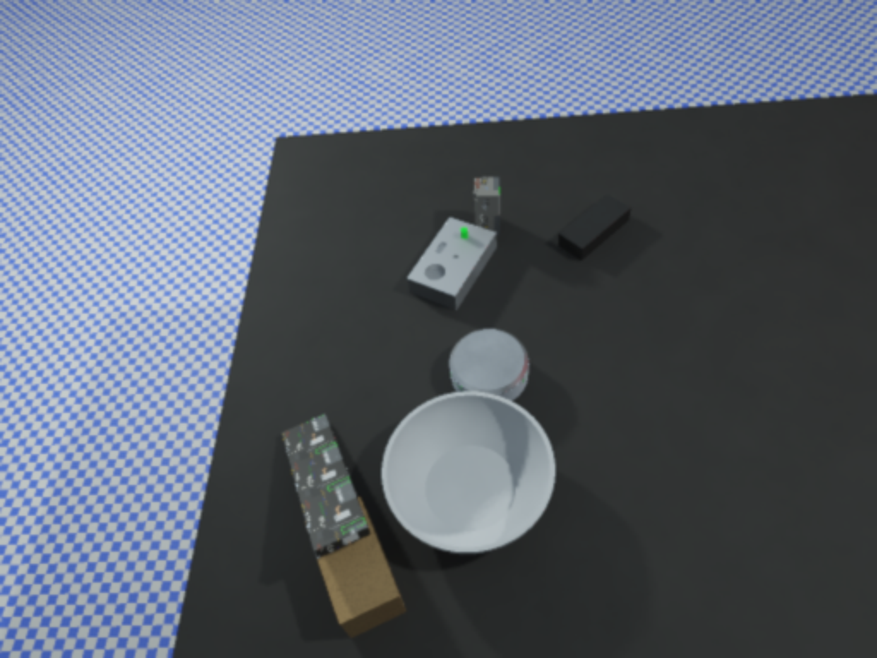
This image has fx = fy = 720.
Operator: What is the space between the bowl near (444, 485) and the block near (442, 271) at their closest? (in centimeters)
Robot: 15 cm
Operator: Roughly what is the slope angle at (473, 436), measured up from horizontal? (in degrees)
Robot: 41°
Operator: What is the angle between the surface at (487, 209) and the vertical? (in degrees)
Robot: 0°
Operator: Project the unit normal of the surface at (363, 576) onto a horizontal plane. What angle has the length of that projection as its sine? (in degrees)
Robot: 0°
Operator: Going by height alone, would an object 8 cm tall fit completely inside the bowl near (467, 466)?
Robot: no
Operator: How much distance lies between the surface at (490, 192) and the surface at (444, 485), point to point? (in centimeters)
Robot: 36 cm
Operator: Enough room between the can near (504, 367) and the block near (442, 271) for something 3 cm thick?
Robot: yes
